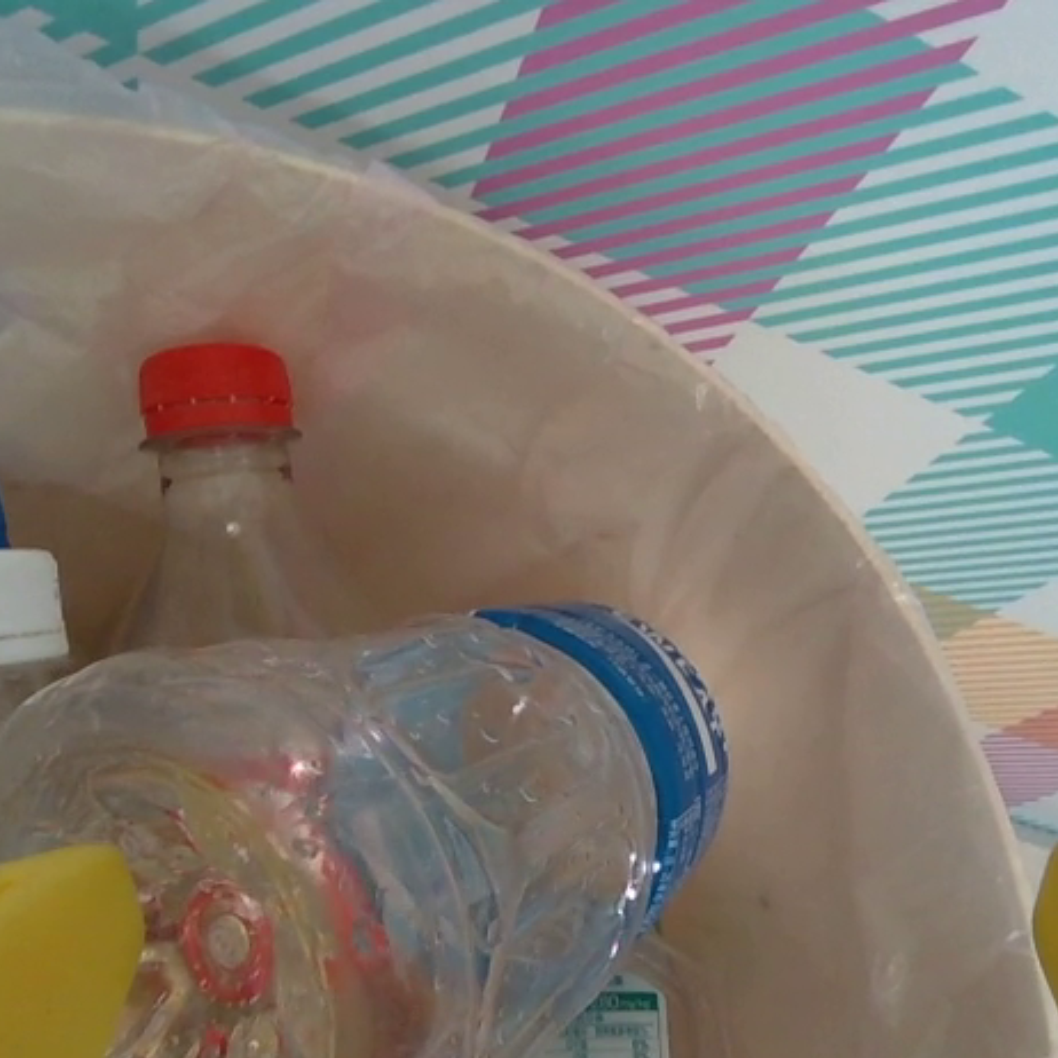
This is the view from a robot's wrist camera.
Set the gripper width for the red cap: how wide is it? (in mm) Tell me briefly. It measures about 17 millimetres.
Let me know the length of the red cap. (in mm) Tell me briefly. It's about 29 millimetres long.
Camera distance of the bin? (in mm) Tell me briefly. Around 202 millimetres.
